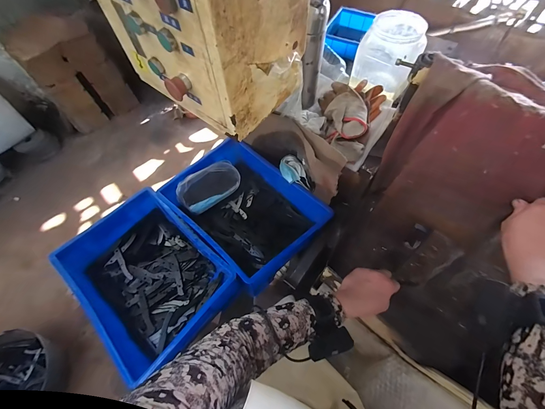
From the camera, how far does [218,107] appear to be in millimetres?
438

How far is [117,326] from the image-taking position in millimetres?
685

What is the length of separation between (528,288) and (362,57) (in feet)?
1.969

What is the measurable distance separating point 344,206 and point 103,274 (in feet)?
2.322

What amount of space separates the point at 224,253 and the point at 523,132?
2.013ft

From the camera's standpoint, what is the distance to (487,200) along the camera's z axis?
17.81 inches

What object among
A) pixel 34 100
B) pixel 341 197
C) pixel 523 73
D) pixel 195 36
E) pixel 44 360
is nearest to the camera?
pixel 195 36

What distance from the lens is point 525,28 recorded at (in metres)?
1.644

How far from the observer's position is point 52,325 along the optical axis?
54.28 inches

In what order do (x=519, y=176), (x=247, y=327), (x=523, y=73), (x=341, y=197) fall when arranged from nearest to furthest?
(x=247, y=327)
(x=519, y=176)
(x=523, y=73)
(x=341, y=197)

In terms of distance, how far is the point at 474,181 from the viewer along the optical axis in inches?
18.05

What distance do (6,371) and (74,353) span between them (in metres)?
0.229

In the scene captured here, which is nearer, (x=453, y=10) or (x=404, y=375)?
(x=404, y=375)

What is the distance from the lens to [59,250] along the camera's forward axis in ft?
2.150

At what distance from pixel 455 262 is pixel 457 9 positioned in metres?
2.165

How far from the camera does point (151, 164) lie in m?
1.748

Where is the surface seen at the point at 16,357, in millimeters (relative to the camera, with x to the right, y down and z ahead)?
(-1076, 644, 1100)

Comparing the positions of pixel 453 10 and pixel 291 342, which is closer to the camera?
pixel 291 342

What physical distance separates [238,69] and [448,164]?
40.3 centimetres

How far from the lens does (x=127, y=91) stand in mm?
1840

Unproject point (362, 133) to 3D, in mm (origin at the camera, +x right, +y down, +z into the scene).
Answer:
(206, -161, 595)

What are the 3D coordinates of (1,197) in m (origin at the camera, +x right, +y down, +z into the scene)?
(-1.701, -0.046, 1.639)

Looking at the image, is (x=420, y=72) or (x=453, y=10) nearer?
(x=420, y=72)
